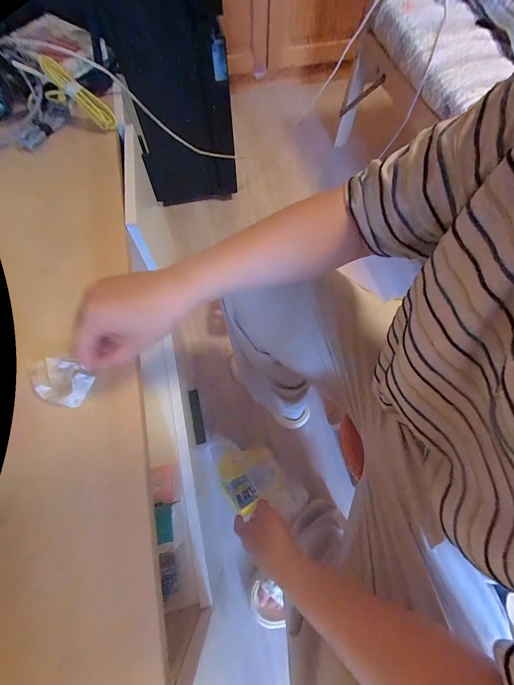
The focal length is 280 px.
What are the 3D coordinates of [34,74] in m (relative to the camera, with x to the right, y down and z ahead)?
(-0.391, -0.471, 0.495)

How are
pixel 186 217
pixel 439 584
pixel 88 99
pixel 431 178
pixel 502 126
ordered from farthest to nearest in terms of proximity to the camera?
1. pixel 186 217
2. pixel 88 99
3. pixel 439 584
4. pixel 431 178
5. pixel 502 126

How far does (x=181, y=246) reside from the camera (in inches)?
42.66

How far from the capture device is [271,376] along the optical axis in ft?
1.933

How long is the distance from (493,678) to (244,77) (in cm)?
155.6

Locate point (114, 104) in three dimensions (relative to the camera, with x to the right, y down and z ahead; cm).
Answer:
(-31.0, -51.8, 61.1)

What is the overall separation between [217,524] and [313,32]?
1812mm

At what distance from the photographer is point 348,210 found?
0.971 ft

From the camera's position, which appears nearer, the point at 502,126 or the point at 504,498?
the point at 502,126

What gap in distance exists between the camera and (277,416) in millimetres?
756

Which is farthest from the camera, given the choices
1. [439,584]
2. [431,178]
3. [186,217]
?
[186,217]

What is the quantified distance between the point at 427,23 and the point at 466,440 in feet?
3.389

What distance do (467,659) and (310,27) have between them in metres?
1.713

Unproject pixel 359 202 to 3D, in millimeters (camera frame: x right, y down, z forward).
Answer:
(106, -145, 292)

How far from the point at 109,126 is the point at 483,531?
81.4 cm

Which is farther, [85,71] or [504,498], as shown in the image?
[85,71]

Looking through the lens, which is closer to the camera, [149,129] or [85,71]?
[85,71]

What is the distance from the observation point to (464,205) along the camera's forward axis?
228 millimetres

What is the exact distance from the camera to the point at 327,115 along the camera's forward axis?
1.050 metres

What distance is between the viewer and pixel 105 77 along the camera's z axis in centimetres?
55.6

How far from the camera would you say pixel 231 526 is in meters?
0.791

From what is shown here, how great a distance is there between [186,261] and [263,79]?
1344mm

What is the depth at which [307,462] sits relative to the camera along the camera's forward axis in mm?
733
